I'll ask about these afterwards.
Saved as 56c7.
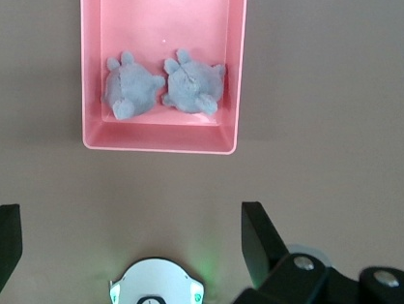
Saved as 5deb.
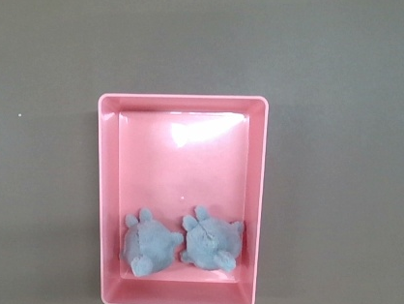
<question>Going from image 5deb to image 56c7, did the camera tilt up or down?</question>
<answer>down</answer>
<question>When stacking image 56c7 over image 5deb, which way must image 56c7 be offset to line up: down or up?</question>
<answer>down</answer>
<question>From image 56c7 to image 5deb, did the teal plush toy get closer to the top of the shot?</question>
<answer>no</answer>
